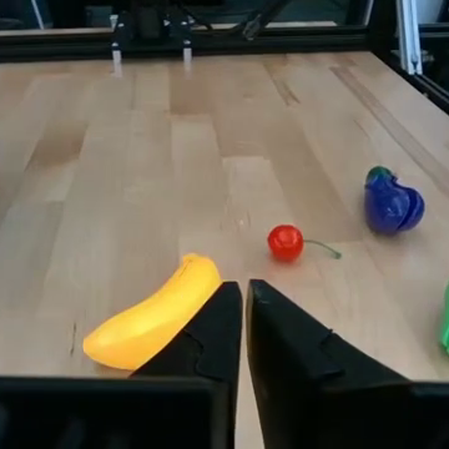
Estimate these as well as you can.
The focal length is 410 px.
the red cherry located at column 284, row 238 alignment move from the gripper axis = 4.3cm to the right; 4.7cm down
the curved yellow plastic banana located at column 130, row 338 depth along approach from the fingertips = 8.3cm
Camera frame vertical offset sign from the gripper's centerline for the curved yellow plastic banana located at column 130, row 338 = down
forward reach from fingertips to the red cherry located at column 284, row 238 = 16.4cm
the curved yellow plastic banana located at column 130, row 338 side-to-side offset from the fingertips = 5.1cm to the left
